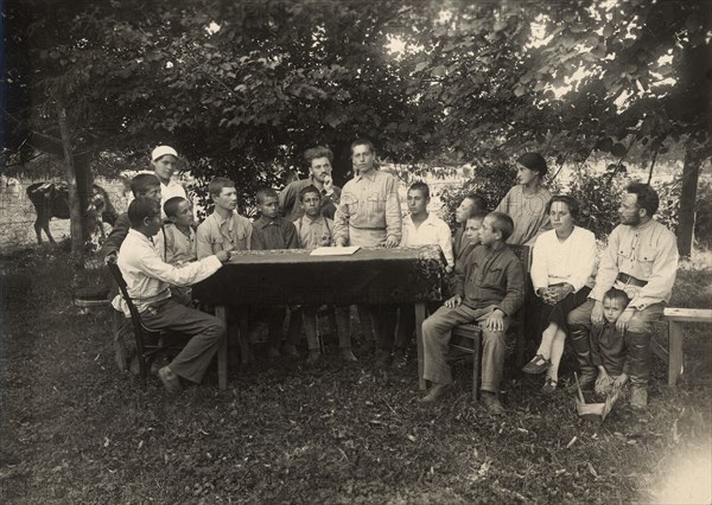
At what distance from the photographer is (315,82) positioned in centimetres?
659

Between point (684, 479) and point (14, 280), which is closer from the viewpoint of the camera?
point (684, 479)

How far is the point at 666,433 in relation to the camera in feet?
11.8

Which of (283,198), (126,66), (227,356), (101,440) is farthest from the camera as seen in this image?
(126,66)

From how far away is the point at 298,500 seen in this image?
121 inches

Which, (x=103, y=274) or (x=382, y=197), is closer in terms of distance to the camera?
(x=382, y=197)

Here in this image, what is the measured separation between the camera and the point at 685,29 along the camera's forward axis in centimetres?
376

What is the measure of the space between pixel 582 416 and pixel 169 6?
6.29 meters

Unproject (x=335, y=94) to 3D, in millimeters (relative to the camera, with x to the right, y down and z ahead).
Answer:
(-239, -1820, 6762)

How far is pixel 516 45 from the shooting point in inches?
177

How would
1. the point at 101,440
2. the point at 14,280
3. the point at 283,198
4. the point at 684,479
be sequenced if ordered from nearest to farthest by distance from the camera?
1. the point at 684,479
2. the point at 101,440
3. the point at 283,198
4. the point at 14,280

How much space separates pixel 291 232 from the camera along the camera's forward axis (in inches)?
206

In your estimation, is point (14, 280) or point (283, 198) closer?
point (283, 198)

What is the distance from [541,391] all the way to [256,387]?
6.93 ft

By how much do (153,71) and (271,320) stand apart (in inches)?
144

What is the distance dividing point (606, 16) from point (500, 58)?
1.05m

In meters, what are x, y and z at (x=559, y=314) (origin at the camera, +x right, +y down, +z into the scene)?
(1.49, 0.46, 4.31)

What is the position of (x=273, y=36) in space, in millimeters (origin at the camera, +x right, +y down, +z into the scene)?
(-921, -2420, 6574)

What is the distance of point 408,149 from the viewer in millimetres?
7164

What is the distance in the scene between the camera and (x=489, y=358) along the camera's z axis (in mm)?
4004

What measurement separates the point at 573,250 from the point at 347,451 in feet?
7.28

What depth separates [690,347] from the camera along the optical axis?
489 centimetres

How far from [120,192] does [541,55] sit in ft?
56.3
